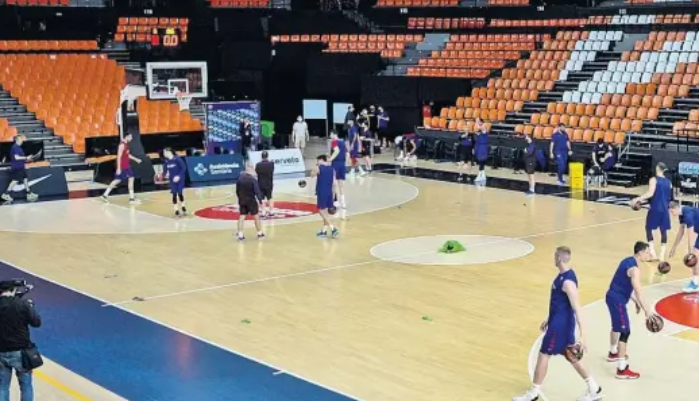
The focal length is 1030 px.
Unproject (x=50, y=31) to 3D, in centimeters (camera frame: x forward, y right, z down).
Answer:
(3804, -1110, -626)

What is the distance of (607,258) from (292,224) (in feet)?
22.0

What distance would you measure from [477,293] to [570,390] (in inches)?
174

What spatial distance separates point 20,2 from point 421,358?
31.8 metres

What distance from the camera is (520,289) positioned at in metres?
15.6

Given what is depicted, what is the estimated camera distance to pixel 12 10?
123 ft

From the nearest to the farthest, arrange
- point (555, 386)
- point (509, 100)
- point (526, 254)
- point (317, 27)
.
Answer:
point (555, 386) < point (526, 254) < point (509, 100) < point (317, 27)

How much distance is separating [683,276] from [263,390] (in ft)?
27.6

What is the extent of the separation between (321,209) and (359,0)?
26.0 m

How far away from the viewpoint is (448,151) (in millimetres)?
33233

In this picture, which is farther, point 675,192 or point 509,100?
point 509,100

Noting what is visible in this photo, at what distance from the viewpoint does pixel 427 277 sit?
16.5 metres

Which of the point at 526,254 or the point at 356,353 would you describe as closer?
the point at 356,353

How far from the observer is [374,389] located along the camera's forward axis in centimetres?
1112

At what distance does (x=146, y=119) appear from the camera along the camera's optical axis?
3450 centimetres

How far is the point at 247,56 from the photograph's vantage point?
39532 mm

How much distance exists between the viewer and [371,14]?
42.1 metres

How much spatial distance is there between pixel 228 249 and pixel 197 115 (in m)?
18.4

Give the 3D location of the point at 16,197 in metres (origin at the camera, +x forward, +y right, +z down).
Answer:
(25.50, -8.27, -0.07)

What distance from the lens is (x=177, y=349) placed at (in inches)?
499

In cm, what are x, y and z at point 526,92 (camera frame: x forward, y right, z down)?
(3380, 577, -352)

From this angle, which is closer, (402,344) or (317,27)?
(402,344)

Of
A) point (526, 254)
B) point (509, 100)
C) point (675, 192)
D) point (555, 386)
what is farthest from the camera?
point (509, 100)
